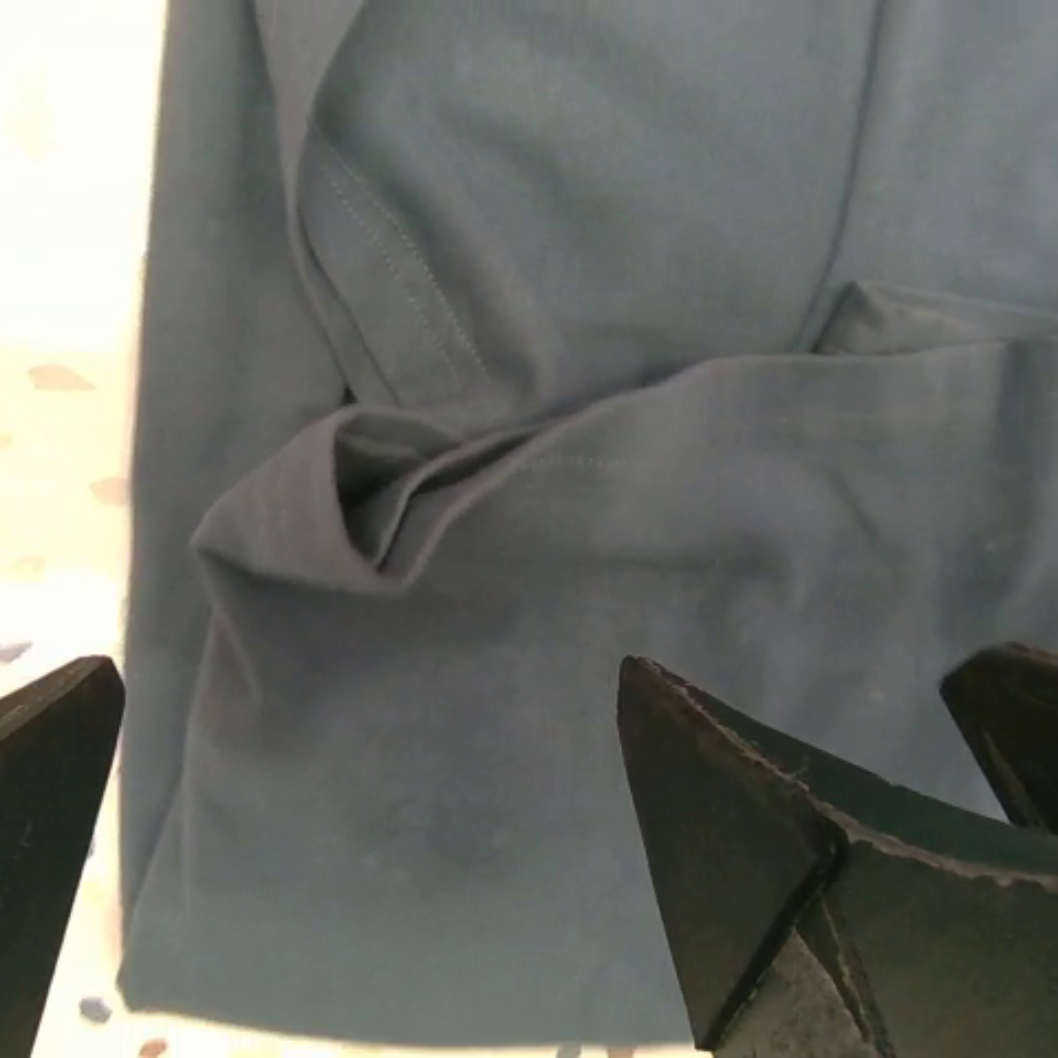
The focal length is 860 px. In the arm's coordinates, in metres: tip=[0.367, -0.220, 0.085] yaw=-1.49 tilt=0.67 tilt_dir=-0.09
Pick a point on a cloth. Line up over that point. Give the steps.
Cloth: pixel (587, 331)
Going straight down, the gripper lands at: (339, 588)
Gap right in the image ≈ 0.061 m
Gap up in the image ≈ 0.062 m
Image right, in the arm's axes = (cos(yaw), sin(yaw)) = (cos(-1.49), sin(-1.49)) = (0.081, -0.997)
Image up, in the arm's axes = (-sin(yaw), cos(yaw)) = (0.997, 0.081)
Move = gap right * image right + gap up * image up = 0.061 * (0.081, -0.997) + 0.062 * (0.997, 0.081) = (0.067, -0.056) m
New position = tip + move = (0.367, -0.220) + (0.067, -0.056) = (0.434, -0.276) m
Length of the move = sqrt(0.067^2 + (-0.056)^2) = 0.087 m
Lined up before moving (within 0.02 m)? 0.087 >= 0.02, so no
